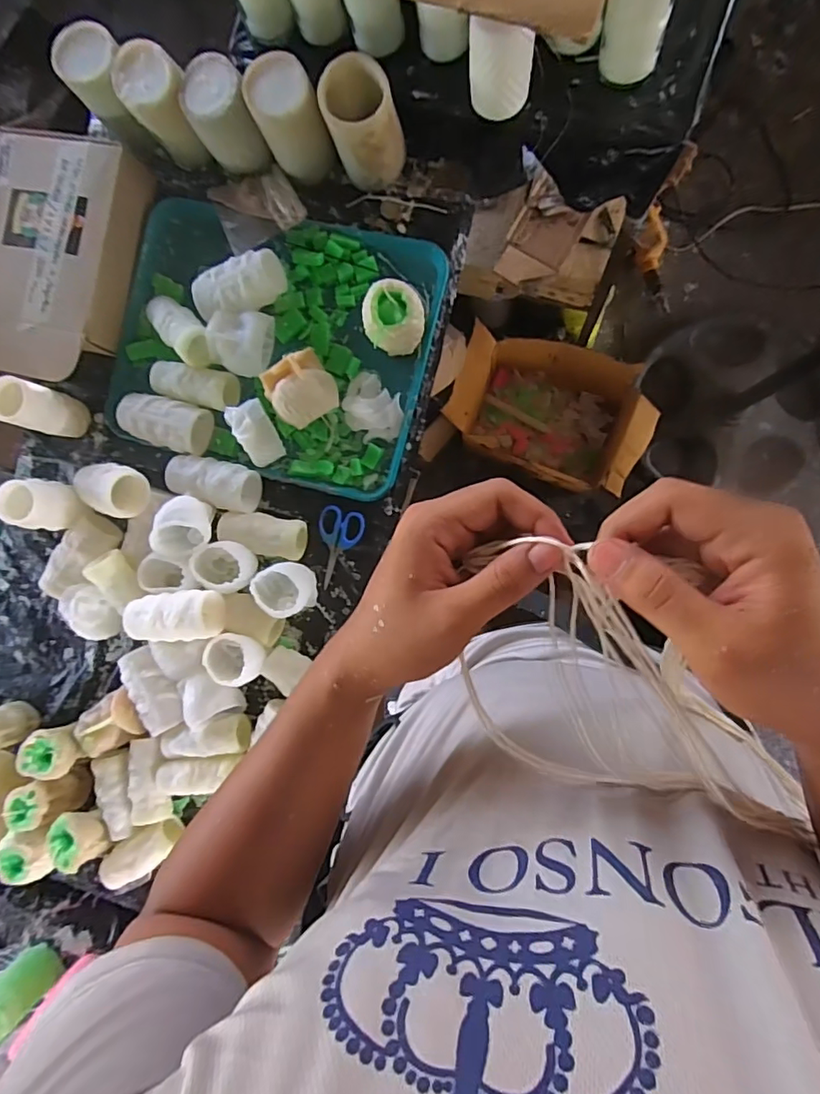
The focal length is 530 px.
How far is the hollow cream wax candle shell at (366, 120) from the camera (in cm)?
65.8
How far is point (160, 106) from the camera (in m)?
0.661
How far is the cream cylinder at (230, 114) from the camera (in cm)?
68.3
